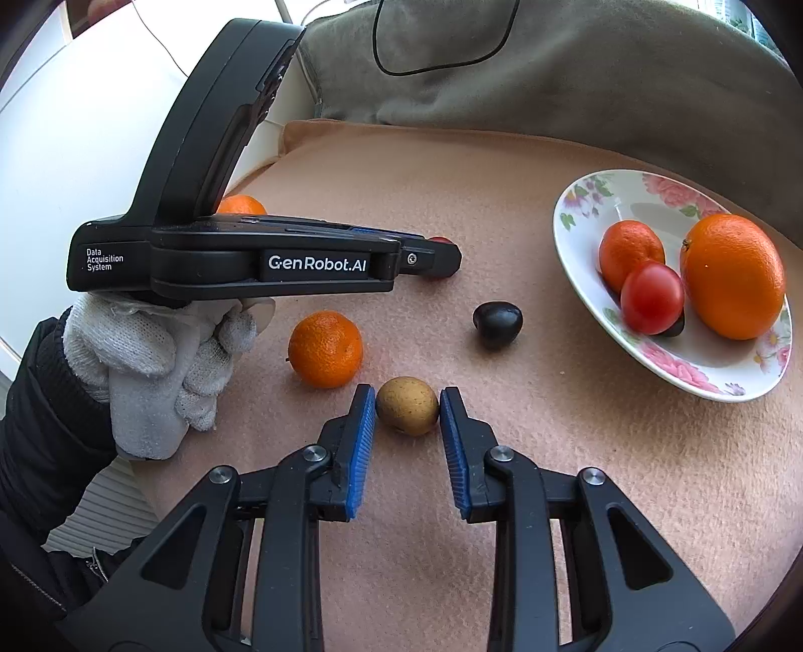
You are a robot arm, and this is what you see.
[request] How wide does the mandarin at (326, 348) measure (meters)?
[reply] 0.037 m
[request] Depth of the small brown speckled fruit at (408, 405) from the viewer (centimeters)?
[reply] 11.6 cm
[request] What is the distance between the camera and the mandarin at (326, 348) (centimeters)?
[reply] 13.4 cm
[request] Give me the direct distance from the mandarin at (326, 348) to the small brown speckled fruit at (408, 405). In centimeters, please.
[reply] 4.5 cm
